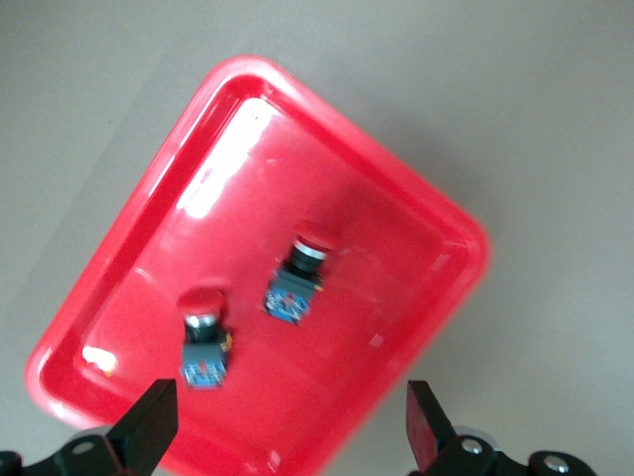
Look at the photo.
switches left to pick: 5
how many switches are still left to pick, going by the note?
5 switches
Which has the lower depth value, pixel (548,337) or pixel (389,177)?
I'd say pixel (389,177).
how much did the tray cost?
i can't tell the price from a photo.
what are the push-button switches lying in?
the red tray
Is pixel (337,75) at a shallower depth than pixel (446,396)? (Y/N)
Y
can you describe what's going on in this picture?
a shiny red tray sits at an angle on a plain grey surface, with two push-button switches lying in it. each switch has a red cap, a silver ring and a grey and blue body. the dark fingers of a gripper poke in from the bottom of the view.
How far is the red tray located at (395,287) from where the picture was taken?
About 13.4 in.
